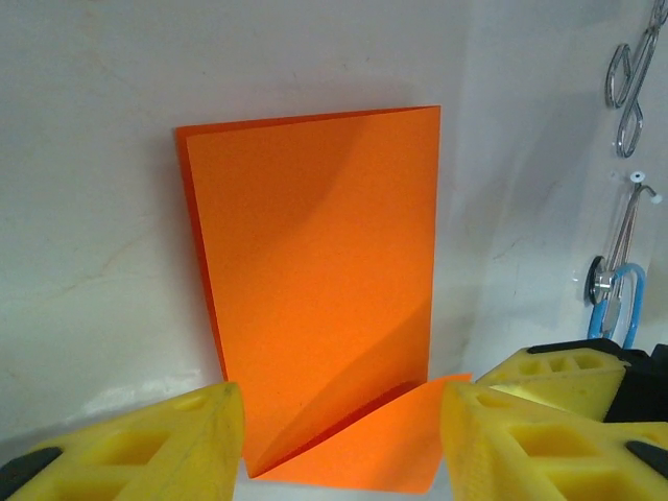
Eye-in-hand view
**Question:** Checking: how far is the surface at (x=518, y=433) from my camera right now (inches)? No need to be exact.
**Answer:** 3 in

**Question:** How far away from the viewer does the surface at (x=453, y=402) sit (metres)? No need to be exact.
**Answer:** 0.08 m

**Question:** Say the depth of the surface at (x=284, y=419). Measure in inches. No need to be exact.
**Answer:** 5 in

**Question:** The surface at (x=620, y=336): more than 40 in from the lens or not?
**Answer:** no

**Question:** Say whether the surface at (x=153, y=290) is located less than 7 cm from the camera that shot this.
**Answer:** no

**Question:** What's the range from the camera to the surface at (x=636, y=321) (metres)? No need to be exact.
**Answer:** 0.52 m

